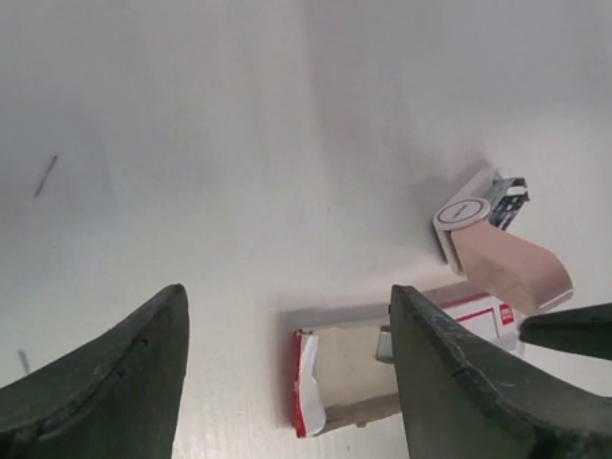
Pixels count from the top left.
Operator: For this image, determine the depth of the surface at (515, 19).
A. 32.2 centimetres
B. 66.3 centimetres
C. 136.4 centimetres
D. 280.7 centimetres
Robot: A. 32.2 centimetres
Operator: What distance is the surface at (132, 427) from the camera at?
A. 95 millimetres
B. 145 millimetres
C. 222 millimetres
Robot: A. 95 millimetres
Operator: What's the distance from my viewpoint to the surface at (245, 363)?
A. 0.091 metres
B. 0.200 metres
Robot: B. 0.200 metres
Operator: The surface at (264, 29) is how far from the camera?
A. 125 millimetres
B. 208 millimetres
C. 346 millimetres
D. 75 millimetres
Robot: B. 208 millimetres
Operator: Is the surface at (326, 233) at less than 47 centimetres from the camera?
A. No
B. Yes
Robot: B. Yes
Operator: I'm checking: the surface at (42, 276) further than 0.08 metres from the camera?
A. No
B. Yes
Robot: B. Yes
